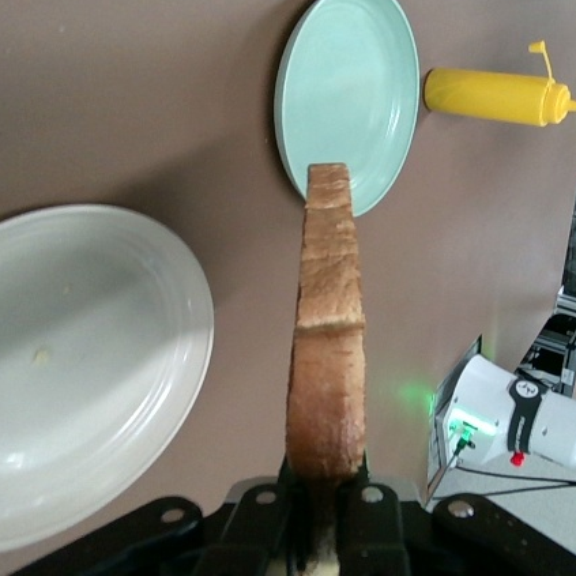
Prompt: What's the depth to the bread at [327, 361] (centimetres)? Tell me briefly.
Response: Relative to the camera, the bread at [327, 361] sits at a depth of 12.1 centimetres.

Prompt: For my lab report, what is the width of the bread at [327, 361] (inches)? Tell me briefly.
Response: The span of the bread at [327, 361] from edge to edge is 0.6 inches.

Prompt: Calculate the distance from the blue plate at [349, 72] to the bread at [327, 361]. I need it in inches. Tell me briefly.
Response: Going straight from the blue plate at [349, 72] to the bread at [327, 361] covers 15.4 inches.

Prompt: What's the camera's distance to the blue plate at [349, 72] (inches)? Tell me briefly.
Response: From the viewpoint of this photo, the blue plate at [349, 72] is 18.3 inches away.

